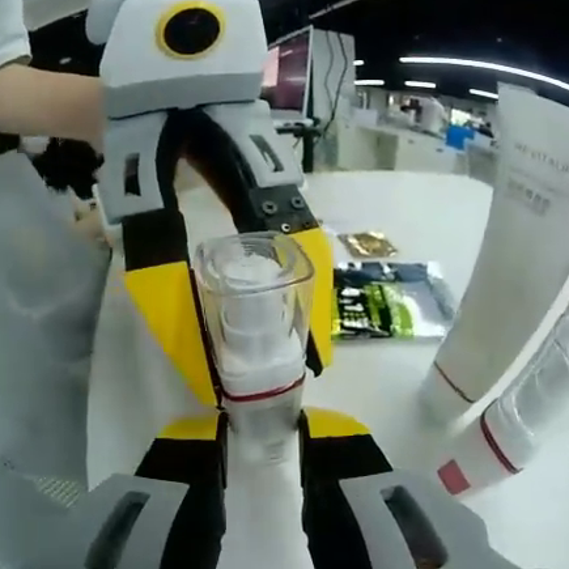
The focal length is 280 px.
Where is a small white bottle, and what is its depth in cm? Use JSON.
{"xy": [255, 276], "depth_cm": 6.8}
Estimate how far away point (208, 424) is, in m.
0.092
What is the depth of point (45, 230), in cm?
23.9
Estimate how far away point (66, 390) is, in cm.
17.0
